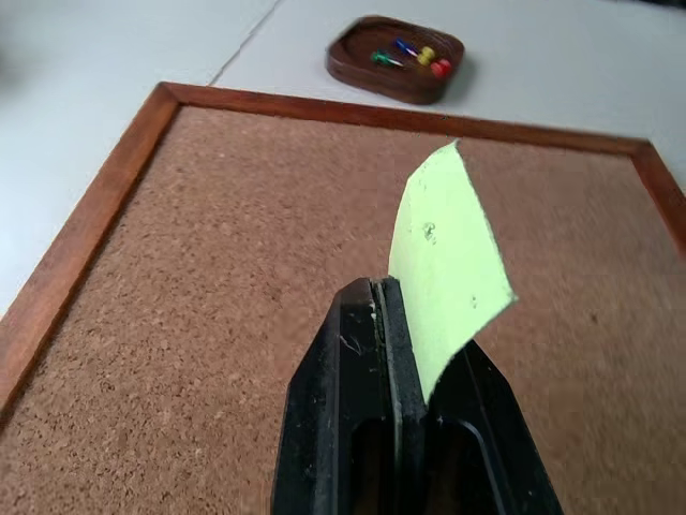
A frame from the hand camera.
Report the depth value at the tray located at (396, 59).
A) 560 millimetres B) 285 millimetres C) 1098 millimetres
B
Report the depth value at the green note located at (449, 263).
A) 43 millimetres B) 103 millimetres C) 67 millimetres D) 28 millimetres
C
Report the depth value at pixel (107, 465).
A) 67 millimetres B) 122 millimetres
B
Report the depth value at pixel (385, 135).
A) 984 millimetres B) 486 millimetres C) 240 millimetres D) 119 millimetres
C
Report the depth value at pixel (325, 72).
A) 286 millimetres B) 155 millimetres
A
